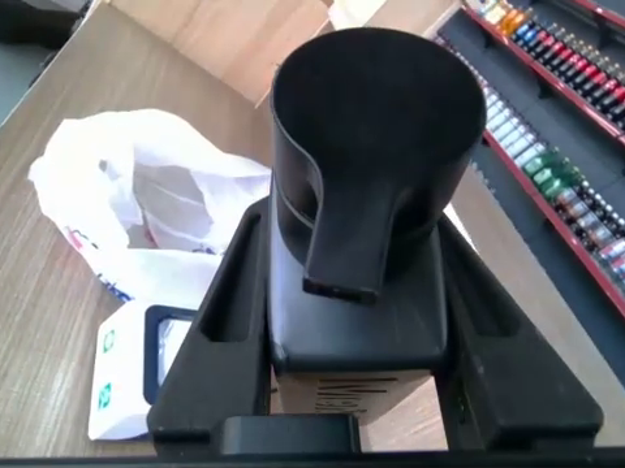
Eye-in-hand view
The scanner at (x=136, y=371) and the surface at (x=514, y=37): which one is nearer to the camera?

The scanner at (x=136, y=371)

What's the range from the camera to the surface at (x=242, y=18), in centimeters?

78.5 cm

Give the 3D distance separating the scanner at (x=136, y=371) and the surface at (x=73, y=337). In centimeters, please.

8.1 cm

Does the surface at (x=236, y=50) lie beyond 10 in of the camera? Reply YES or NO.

YES

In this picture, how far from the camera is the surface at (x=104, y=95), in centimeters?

57.0 cm

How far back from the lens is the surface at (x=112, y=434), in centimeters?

30.1 cm

